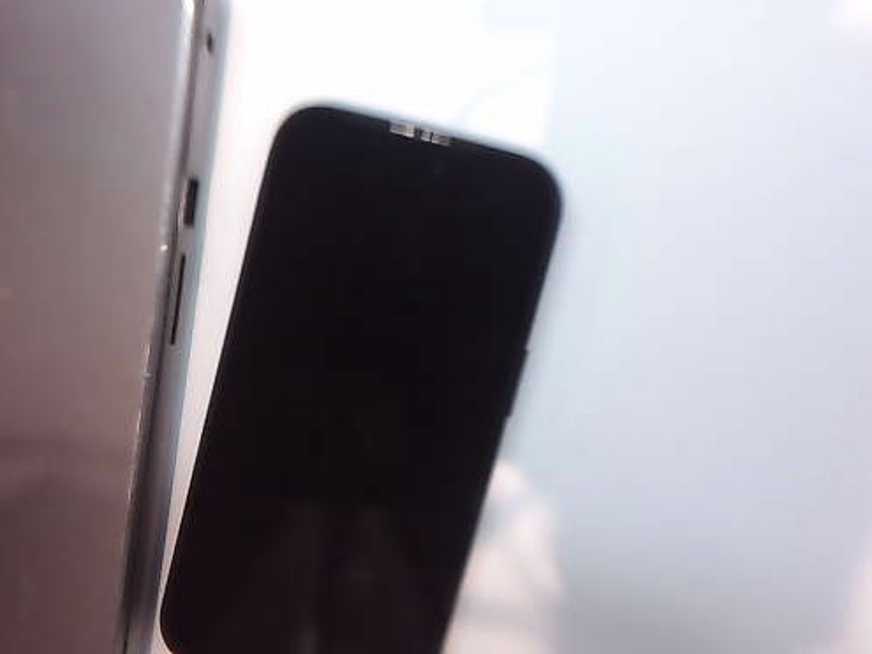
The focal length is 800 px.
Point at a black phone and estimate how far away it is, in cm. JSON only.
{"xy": [400, 247], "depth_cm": 20.5}
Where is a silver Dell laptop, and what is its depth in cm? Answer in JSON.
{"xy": [32, 85], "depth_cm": 22.6}
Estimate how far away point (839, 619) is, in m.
0.187
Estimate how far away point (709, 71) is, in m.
0.191
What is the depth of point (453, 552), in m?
0.201
